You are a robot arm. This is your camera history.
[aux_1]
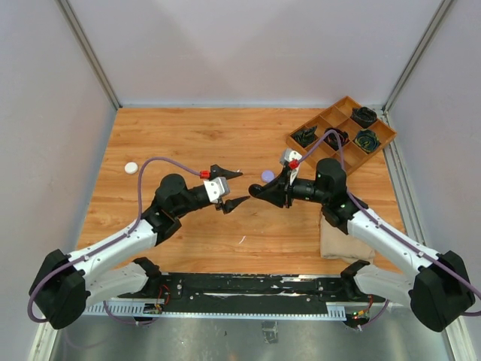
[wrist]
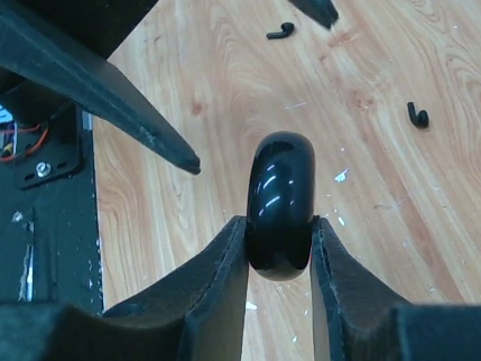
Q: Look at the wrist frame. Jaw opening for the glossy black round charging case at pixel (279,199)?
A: Approximately 1.9 centimeters
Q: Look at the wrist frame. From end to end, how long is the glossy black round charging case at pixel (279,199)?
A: Approximately 4.4 centimeters
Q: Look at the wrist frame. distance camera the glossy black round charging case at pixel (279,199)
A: Approximately 12.6 centimeters
